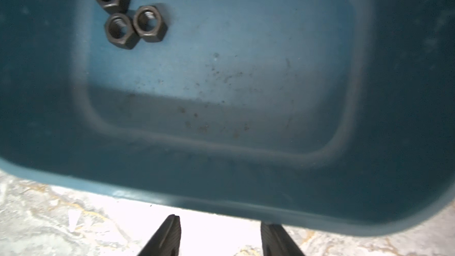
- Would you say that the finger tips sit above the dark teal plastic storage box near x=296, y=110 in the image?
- No.
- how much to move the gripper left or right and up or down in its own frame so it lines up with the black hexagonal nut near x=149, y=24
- Left by 0.059 m / up by 0.094 m.
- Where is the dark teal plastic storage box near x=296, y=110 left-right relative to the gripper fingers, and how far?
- Right by 0.058 m.
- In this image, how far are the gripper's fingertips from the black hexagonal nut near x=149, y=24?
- 0.143 m.
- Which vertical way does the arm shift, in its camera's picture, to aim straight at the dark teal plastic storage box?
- Up.
